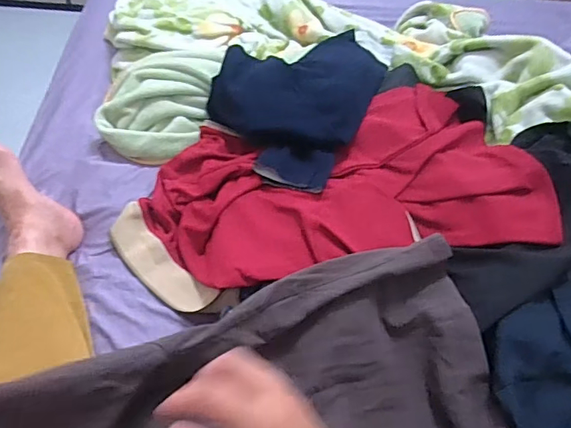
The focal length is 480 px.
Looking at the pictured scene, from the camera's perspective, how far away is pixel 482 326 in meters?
0.571

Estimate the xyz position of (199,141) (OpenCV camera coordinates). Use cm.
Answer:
(-13.5, -11.5, 75.3)

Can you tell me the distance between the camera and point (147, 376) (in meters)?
0.397

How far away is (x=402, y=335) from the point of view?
58.0 centimetres

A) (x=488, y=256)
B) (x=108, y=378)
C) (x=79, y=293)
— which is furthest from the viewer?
(x=488, y=256)

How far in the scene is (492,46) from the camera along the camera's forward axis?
81.9cm

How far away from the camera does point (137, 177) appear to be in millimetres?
723

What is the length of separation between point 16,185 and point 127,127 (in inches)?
7.85

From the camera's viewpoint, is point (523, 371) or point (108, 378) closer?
point (108, 378)

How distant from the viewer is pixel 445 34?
0.925 meters

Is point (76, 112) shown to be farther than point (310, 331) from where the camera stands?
Yes

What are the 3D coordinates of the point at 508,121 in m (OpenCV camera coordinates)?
(0.340, -0.141, 0.761)

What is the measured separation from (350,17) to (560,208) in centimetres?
56.6

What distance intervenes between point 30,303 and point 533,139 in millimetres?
704

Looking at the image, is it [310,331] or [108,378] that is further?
[310,331]

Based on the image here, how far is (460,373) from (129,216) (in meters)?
0.464

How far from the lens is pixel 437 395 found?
0.558m

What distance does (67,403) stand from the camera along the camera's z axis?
1.084ft

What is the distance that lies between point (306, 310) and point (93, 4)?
914 millimetres

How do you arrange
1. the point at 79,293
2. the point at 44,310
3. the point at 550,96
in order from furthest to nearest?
the point at 550,96 → the point at 79,293 → the point at 44,310

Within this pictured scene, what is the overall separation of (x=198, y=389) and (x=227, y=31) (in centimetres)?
74.3

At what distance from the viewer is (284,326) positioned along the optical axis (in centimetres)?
51.8

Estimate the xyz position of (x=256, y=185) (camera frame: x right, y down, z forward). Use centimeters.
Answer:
(-4.1, -4.0, 66.4)
